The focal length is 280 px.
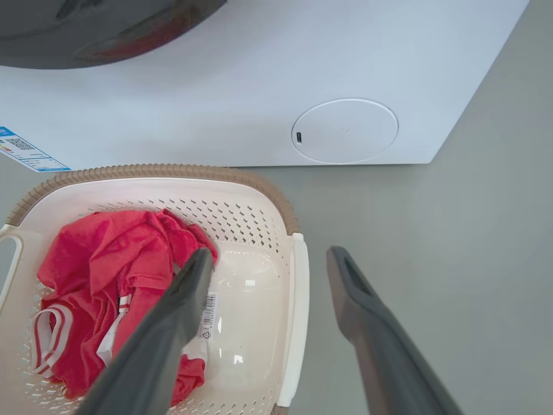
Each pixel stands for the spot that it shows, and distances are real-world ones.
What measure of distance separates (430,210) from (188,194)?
0.28 m

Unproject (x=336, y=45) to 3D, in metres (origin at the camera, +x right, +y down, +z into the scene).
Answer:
(0.041, -0.111, 0.195)

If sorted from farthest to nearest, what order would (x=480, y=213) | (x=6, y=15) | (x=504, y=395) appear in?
(x=480, y=213) > (x=504, y=395) > (x=6, y=15)

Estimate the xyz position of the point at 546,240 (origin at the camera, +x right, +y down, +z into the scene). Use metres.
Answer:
(0.290, 0.035, 0.309)

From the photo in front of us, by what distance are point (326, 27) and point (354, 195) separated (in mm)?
218

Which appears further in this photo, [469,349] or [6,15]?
[469,349]

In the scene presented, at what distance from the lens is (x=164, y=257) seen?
0.29 m

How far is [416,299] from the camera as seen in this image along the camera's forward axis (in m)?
0.32

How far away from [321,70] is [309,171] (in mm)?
179

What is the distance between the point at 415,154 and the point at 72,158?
0.46 metres

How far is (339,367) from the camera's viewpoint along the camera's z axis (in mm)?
304

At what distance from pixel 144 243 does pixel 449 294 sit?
0.33 metres

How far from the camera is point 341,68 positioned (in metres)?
0.21

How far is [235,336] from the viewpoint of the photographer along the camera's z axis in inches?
12.40

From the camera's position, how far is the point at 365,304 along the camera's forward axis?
78 mm

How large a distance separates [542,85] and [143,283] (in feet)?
1.76

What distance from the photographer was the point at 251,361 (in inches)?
12.00

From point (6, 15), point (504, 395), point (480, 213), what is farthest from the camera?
point (480, 213)

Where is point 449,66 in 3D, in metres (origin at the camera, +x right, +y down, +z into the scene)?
(0.123, -0.100, 0.205)

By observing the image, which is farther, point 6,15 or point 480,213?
point 480,213

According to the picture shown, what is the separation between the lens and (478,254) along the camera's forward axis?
318mm

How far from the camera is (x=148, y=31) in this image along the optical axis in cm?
16.6
